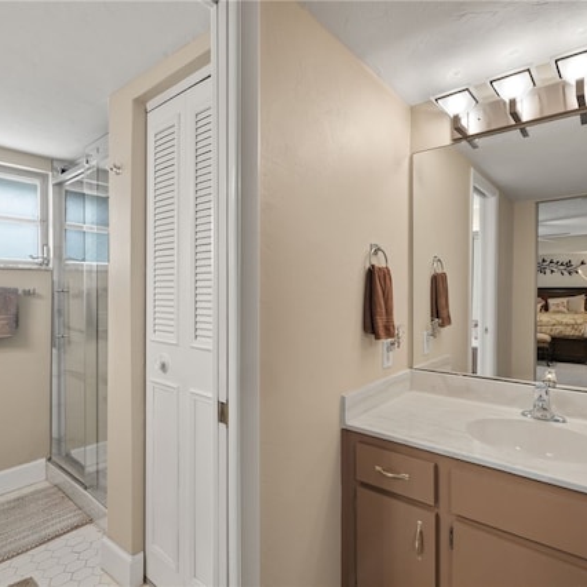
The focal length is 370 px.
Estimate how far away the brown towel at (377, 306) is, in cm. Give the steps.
Edges: (375, 264), (380, 340)
True size ≈ 31.0 cm
Size in pixels = sqrt((380 - 375)^2 + (340 - 264)^2) = 76 px
Distance from the camera = focal length * true size / size in pixels = 370 * 31.0 / 76 = 150.9 cm
